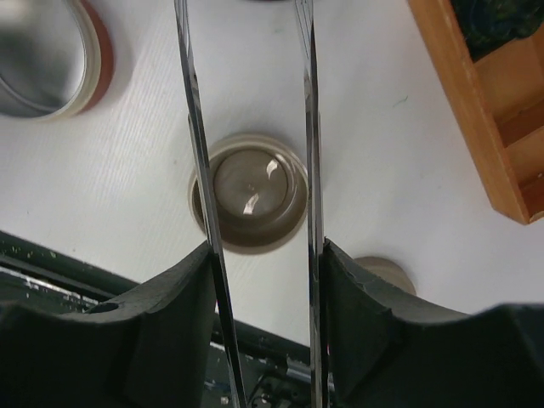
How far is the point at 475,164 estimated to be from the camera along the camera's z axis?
353mm

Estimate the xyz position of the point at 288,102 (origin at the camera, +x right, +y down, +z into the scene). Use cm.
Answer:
(1.6, -10.0, 32.2)

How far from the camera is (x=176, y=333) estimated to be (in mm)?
77

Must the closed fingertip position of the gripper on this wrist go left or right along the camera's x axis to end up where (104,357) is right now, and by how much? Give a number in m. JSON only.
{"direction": "left", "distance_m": 0.024}

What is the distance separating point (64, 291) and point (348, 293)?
398 mm

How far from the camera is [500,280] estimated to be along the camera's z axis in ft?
1.343

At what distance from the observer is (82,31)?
0.807 ft

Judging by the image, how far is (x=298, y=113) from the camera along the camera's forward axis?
326 mm

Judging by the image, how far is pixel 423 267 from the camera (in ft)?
1.297

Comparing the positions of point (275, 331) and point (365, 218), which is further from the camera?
point (275, 331)

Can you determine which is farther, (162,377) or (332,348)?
(332,348)

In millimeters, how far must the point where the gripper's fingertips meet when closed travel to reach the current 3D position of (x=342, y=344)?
64

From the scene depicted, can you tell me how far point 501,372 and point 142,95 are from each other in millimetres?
336

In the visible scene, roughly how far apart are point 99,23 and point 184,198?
171 mm

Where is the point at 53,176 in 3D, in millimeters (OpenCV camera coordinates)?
(-221, -29, 333)

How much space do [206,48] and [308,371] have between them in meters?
0.412

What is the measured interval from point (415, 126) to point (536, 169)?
148 mm

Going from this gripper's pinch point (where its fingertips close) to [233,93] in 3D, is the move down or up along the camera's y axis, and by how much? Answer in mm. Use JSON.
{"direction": "up", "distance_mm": 123}

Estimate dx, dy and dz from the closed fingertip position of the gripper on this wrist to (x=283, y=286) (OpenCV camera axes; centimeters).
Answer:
(1.6, 7.9, 24.4)

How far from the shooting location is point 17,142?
1.049ft

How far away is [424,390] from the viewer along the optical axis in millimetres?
52

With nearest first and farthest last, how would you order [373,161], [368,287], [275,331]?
[368,287], [373,161], [275,331]

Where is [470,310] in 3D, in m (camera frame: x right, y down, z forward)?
(0.255, 0.136, 0.422)

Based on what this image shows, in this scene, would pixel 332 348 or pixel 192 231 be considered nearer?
pixel 332 348

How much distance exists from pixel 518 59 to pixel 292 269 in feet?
1.021

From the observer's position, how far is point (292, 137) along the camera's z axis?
333 mm

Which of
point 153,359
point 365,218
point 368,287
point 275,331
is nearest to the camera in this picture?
point 153,359
